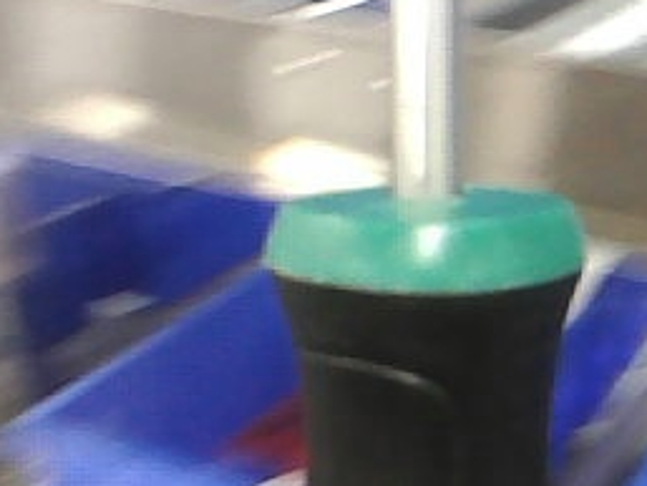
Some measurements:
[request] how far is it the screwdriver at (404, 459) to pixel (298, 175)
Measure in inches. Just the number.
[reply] 22.5
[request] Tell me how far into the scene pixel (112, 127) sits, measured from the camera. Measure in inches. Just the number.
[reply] 29.5
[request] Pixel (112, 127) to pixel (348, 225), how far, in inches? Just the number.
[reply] 26.0
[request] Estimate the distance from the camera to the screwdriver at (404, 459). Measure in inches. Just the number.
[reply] 3.9
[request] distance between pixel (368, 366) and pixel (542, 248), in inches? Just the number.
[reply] 0.7
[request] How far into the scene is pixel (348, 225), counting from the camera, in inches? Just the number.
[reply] 4.0
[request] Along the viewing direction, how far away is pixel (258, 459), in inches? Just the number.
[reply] 51.0
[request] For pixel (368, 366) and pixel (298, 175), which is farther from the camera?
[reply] pixel (298, 175)
